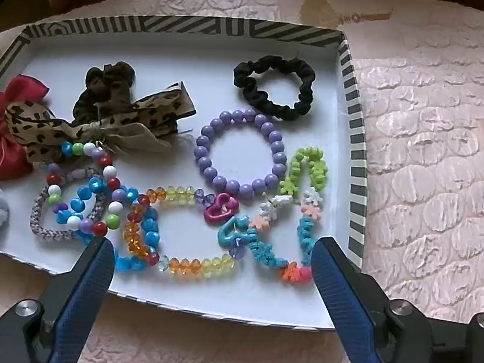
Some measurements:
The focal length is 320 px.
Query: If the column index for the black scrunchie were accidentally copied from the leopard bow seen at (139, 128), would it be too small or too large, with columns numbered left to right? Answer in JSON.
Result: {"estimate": "too small"}
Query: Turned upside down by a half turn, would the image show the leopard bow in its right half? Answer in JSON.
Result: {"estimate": "yes"}
